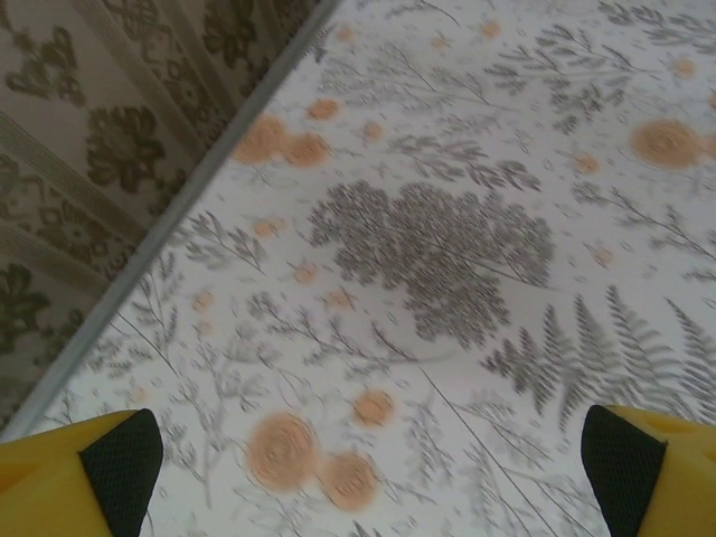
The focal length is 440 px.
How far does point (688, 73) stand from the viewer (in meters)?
0.300

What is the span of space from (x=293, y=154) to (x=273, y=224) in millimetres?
58

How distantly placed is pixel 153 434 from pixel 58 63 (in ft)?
0.873

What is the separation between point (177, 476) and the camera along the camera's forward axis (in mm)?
240

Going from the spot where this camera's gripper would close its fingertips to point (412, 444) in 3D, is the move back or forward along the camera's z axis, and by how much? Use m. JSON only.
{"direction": "forward", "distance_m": 0.137}

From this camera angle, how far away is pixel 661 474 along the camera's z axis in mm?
70

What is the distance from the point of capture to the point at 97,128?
0.294m

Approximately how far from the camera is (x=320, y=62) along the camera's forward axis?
13.93 inches

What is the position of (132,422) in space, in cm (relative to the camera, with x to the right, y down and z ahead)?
(-4.5, 3.0, 8.6)

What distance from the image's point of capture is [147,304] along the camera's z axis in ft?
0.938

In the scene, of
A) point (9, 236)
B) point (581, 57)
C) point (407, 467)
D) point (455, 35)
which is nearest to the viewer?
point (407, 467)

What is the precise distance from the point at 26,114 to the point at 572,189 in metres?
0.334

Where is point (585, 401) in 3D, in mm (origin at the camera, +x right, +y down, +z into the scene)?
(117, 69, 227)

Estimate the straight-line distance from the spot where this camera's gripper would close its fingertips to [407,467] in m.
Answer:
0.151

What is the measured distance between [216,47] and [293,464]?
326 millimetres

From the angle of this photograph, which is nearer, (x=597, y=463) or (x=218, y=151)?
(x=597, y=463)

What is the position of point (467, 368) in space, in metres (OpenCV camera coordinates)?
(0.059, 0.055, 0.242)

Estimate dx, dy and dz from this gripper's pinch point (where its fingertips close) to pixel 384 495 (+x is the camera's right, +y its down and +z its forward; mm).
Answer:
(10, 81, 129)

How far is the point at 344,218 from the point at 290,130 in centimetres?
9.1

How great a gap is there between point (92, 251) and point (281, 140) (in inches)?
6.46

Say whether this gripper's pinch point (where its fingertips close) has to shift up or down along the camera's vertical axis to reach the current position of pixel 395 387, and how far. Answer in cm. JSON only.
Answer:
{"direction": "down", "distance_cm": 3.2}

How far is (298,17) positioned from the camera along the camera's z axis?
1.409ft

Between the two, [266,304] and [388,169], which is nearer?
[266,304]

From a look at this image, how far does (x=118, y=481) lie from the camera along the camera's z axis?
0.265ft

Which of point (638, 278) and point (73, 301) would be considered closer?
point (638, 278)

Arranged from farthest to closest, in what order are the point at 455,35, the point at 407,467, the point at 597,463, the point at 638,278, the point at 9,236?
the point at 455,35 → the point at 9,236 → the point at 638,278 → the point at 407,467 → the point at 597,463

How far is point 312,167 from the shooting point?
0.313 m
